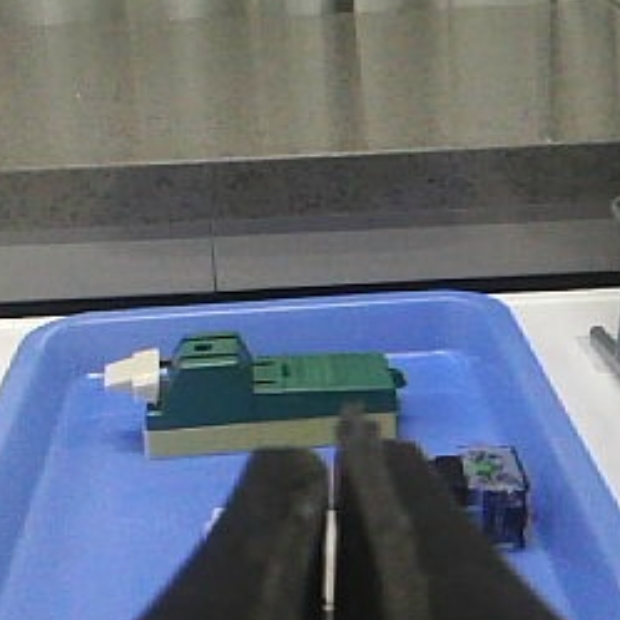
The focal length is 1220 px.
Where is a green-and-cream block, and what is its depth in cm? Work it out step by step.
Location: (270, 397)
Edge pixels: (148, 399), (401, 378)
Apparent span = √((401 - 148)² + (399 - 378)²) = 254 px
Real span ≈ 12.0 cm
Distance = focal length × real span / apparent span = 1220 × 12.0 / 254 = 57.6 cm
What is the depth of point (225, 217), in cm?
75.7
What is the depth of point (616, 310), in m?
0.731
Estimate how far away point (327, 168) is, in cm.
74.7
